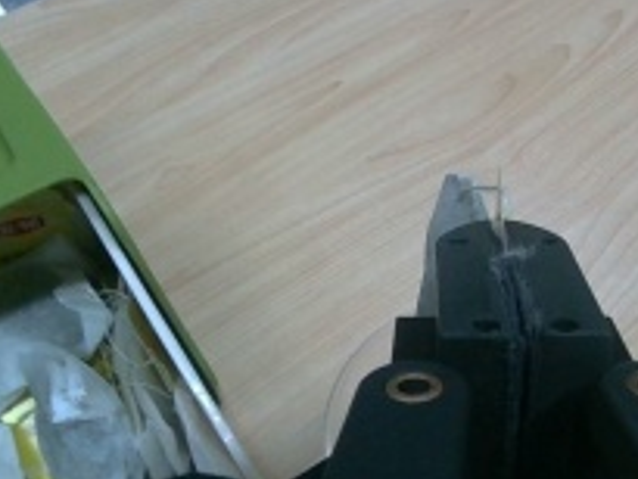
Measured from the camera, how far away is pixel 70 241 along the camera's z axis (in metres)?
0.235

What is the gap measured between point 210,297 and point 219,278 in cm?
1.0

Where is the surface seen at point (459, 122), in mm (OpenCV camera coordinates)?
(74, -62, 352)

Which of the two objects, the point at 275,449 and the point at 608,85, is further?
the point at 608,85

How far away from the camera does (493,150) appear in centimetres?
33.6

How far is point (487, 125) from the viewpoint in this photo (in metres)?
0.348

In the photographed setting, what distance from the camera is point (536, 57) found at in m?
0.377

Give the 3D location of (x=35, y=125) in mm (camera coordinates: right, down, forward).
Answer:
(-68, -28, 179)

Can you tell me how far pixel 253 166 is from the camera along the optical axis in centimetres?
35.5

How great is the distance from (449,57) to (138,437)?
282mm

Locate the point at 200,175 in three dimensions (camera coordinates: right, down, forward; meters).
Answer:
(-0.058, -0.032, 0.356)

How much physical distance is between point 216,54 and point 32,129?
0.831ft

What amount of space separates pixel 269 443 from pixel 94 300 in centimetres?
8.4

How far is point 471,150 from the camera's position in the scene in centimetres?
33.8

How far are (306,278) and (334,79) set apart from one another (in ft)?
0.447

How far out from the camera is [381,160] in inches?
13.49

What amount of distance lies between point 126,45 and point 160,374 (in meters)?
0.288

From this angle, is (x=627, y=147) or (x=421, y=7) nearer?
(x=627, y=147)

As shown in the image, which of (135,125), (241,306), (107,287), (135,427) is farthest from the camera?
(135,125)

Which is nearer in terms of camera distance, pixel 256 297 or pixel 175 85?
pixel 256 297

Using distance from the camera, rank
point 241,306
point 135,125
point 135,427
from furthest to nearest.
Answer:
point 135,125, point 241,306, point 135,427

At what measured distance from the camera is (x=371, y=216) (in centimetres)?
32.0

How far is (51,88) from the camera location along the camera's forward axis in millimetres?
419
